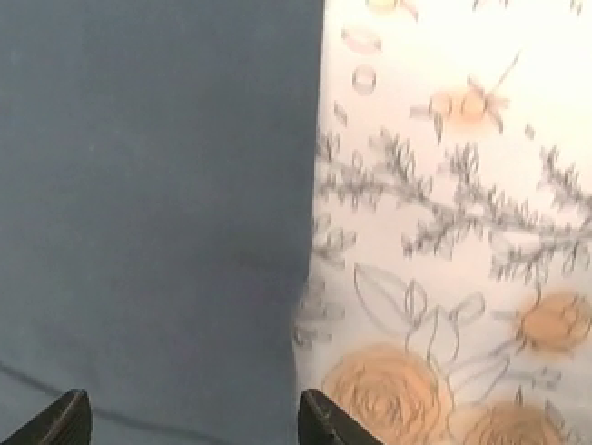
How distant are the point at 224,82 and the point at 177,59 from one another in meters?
0.016

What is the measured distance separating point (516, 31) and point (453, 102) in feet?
0.080

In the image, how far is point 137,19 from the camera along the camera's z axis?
0.219 meters

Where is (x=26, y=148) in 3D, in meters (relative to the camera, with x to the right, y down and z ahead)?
(-0.086, -0.024, 0.224)

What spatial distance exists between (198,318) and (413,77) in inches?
3.78

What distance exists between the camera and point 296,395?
225mm

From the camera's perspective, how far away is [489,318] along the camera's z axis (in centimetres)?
22.0

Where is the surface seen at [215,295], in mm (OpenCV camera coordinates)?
(-26, 23, 224)

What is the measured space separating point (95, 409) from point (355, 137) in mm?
122

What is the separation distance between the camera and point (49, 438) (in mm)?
106

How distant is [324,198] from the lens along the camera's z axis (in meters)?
0.220

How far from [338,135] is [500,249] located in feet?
0.190

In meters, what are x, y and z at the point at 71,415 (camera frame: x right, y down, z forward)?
(-0.040, 0.034, 0.121)

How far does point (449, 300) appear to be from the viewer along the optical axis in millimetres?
220

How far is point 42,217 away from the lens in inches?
8.89

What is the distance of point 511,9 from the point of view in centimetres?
21.3

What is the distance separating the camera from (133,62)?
22.0cm

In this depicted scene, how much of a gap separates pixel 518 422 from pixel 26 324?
161mm
